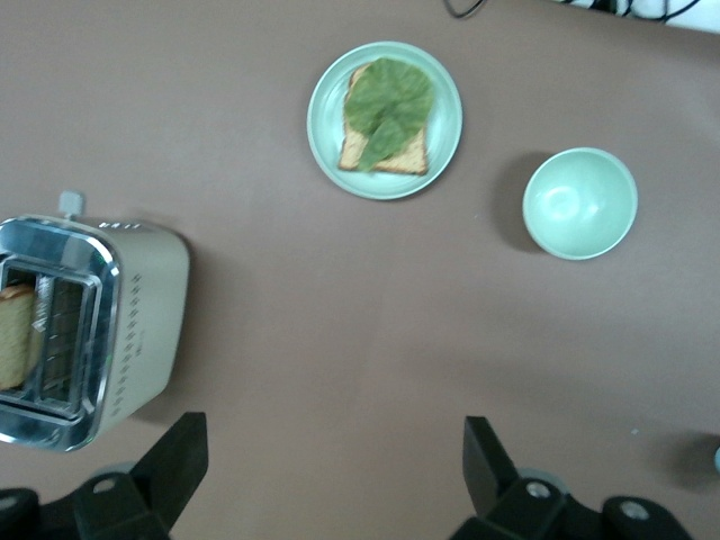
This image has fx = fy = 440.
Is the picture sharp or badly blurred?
Fairly sharp
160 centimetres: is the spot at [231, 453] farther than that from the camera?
No
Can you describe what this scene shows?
A plain brownish-grey surface is seen from above, with a toaster holding a slice of bread on the left. Near the top is a pale green plate with a slice of bread and green leaves on it, and an empty pale green bowl sits to its right. Two black gripper parts reach in from the bottom edge.
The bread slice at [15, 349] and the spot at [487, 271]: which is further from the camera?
Farther: the spot at [487, 271]
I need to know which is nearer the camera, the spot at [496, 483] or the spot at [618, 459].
Going with the spot at [496, 483].
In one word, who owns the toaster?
Unknown
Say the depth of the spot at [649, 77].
I'd say 56.2 centimetres.
